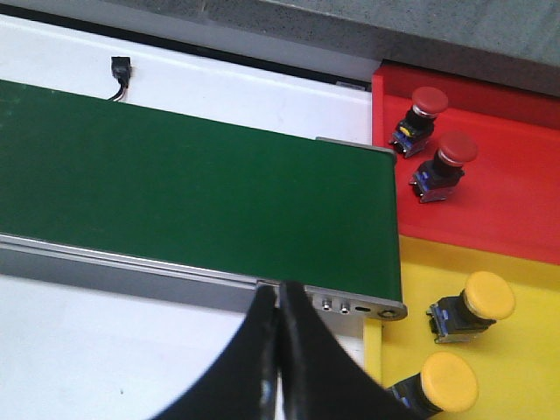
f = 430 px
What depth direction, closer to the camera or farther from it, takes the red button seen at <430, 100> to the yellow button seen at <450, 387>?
Closer.

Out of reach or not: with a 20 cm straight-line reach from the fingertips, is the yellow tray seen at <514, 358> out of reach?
Yes.

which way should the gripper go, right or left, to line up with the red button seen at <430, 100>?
Right.

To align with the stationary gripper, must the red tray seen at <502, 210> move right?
No.

